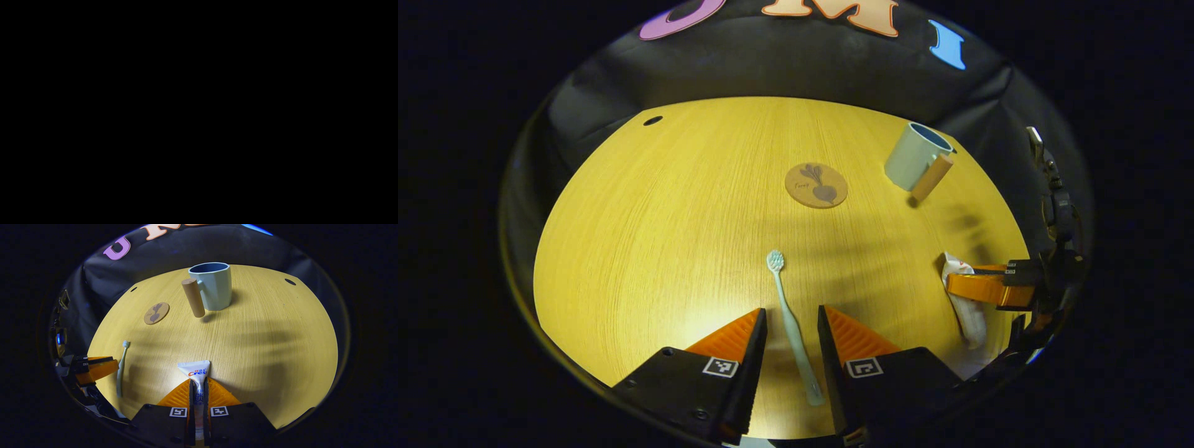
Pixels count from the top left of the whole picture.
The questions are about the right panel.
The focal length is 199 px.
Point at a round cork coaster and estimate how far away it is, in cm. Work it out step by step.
Position in the image: (816, 185)
Opposite edges: (785, 186), (848, 186)
Size in the image = 848 - 785 = 63 px
Actual size: about 8.4 cm
Depth = focal length * actual size / size in the image = 199 * 8.4 / 63 = 26.5 cm
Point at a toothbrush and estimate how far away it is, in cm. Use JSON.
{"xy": [790, 324], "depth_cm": 15.3}
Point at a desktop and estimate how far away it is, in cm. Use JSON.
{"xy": [659, 218], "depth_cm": 20.1}
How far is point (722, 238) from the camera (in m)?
0.199
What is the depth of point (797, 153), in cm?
29.2
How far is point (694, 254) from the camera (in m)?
0.186
